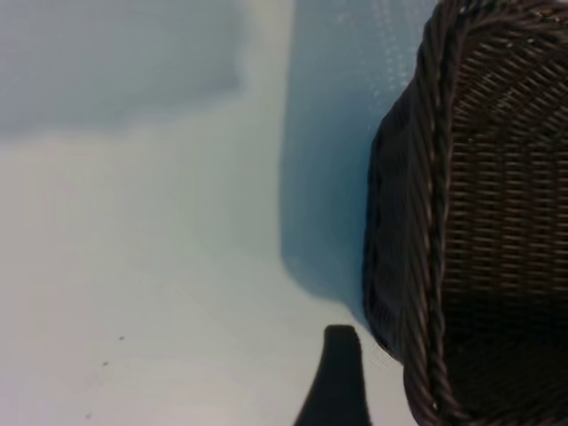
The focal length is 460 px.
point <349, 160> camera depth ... 30 cm
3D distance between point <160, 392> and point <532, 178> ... 27 cm
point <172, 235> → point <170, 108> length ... 7 cm
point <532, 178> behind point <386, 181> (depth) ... 5 cm
